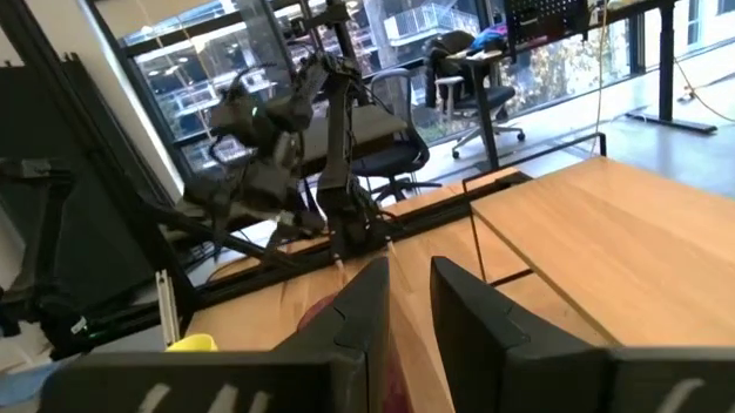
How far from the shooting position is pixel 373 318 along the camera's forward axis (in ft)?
0.222

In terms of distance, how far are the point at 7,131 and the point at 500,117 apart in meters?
3.764

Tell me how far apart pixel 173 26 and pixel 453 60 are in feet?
7.635

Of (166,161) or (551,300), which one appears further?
(166,161)

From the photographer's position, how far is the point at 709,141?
248.6 centimetres

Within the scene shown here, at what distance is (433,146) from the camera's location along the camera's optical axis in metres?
3.705

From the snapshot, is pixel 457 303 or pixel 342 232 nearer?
pixel 457 303

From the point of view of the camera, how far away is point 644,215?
368 mm

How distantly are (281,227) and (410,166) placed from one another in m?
2.203

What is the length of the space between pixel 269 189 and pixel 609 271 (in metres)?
0.390

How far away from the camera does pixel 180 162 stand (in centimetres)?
362.0

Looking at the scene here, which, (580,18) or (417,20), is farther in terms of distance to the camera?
(417,20)

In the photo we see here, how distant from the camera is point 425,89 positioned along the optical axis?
3.513 meters

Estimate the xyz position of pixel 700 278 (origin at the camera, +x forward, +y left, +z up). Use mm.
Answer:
(281, -256, -55)

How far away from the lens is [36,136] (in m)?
2.514

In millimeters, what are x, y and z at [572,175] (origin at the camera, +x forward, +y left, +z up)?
(488, -269, 41)

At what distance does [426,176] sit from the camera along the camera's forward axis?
325.3 cm

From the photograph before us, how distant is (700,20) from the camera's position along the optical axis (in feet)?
11.671

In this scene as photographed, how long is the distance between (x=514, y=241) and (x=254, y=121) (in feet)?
1.151

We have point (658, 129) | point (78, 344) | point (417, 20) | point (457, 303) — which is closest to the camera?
point (457, 303)

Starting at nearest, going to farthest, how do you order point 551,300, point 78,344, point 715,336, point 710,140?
point 715,336 < point 551,300 < point 78,344 < point 710,140

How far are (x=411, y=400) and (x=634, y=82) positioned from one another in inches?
173.62

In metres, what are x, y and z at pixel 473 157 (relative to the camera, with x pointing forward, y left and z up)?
(3.325, -0.940, 0.430)
